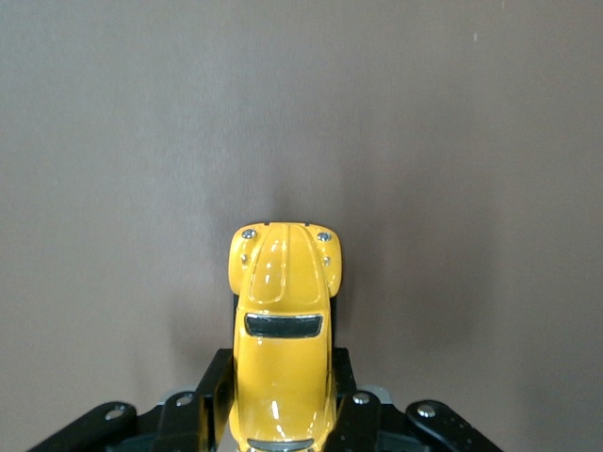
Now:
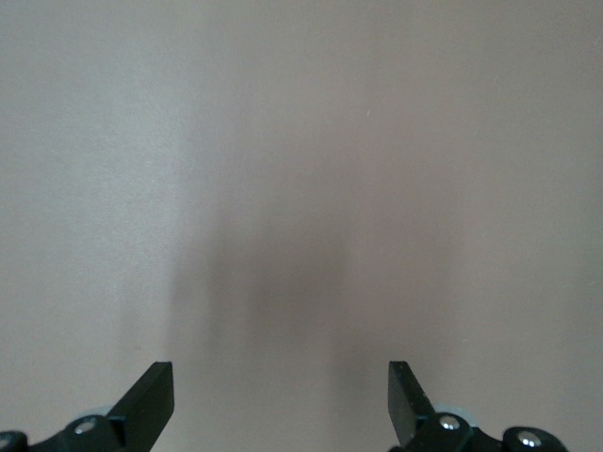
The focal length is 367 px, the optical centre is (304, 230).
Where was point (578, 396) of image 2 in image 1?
out of view
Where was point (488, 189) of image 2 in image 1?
out of view
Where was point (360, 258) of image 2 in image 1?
[497, 303]
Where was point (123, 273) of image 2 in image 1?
[122, 379]
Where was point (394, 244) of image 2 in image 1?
[559, 269]
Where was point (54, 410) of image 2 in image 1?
out of view
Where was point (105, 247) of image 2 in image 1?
[89, 345]
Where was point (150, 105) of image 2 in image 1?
[111, 119]
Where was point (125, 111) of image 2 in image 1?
[78, 136]
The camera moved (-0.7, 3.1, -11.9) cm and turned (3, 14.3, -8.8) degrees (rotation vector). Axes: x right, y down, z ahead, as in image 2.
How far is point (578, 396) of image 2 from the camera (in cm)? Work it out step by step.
In image 1: out of view, so can't triangulate
Depth ≈ 37.7 cm
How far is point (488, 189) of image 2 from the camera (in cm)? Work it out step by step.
In image 1: out of view, so can't triangulate
Depth ≈ 33.8 cm
